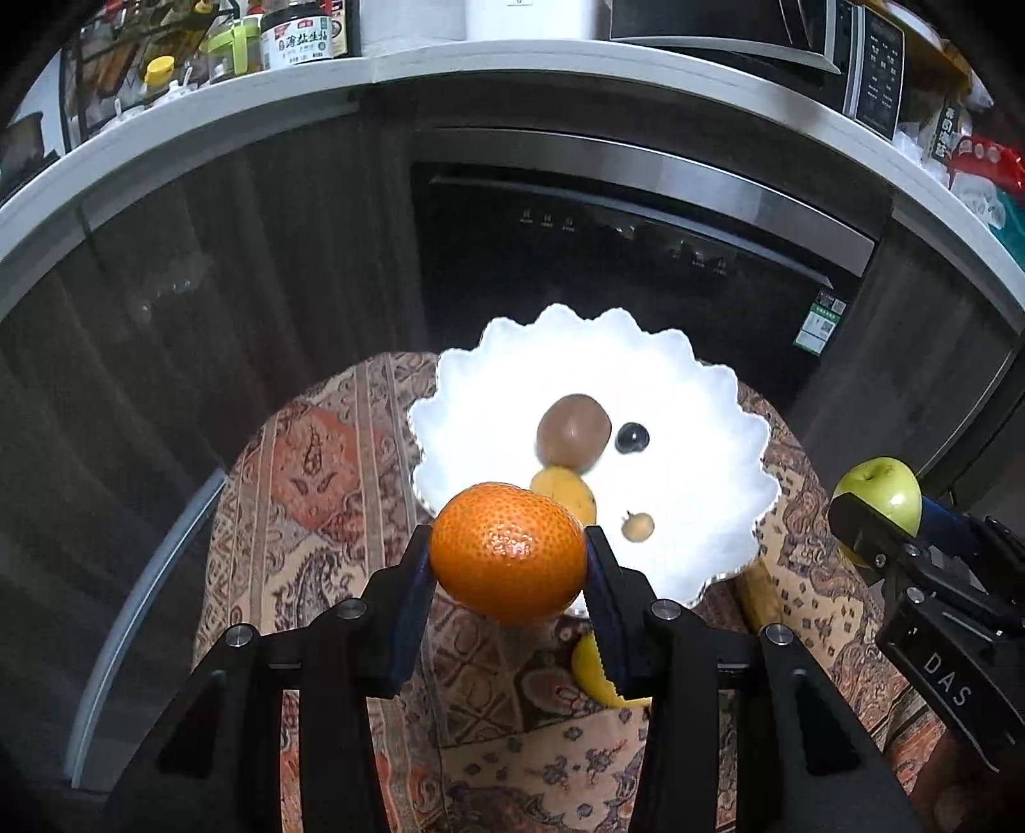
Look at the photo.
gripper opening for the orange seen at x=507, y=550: 4 centimetres.
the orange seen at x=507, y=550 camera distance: 9 centimetres.
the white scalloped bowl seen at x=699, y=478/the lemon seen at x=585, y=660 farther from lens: The white scalloped bowl.
